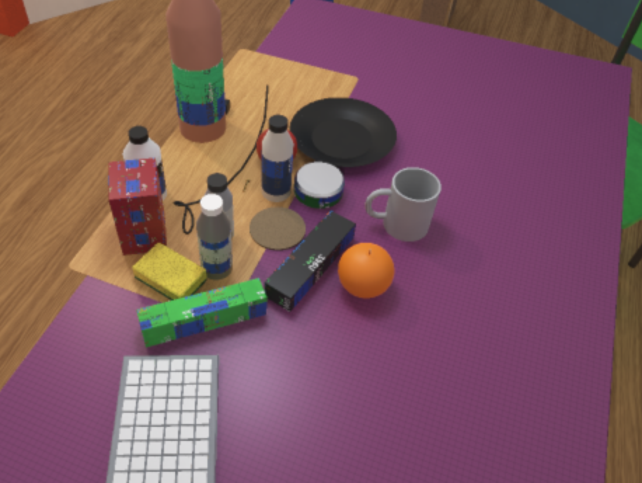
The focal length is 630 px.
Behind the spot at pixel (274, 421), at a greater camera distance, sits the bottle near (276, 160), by 184 millimetres.
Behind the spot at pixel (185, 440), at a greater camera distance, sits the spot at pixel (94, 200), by 1543 millimetres.
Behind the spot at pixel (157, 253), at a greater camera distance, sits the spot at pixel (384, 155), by 188 millimetres.
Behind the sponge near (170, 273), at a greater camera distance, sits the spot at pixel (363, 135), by 269 millimetres.
